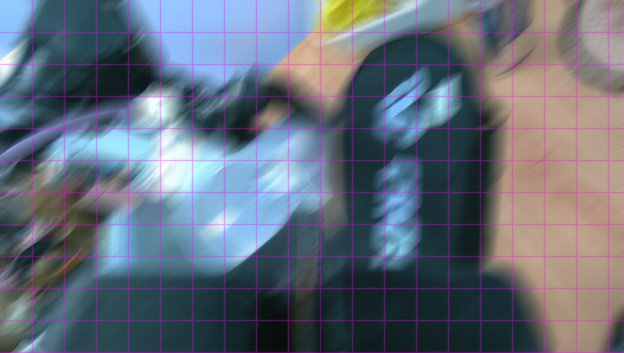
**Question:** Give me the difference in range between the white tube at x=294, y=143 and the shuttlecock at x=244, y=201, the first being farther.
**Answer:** Relative to the camera, the white tube at x=294, y=143 is deeper than the shuttlecock at x=244, y=201 by 1.7in.

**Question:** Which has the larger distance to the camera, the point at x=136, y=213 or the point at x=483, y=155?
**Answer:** Of the point at x=136, y=213 and the point at x=483, y=155, the more distant from the viewpoint is the point at x=136, y=213.

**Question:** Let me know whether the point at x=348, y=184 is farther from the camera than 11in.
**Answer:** Yes

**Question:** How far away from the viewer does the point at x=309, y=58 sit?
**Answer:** The point at x=309, y=58 sits 26.7in from the camera.

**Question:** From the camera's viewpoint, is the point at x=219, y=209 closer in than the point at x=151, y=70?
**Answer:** Yes

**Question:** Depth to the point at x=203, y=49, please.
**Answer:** The point at x=203, y=49 lies at roughly 27.9in from the camera.

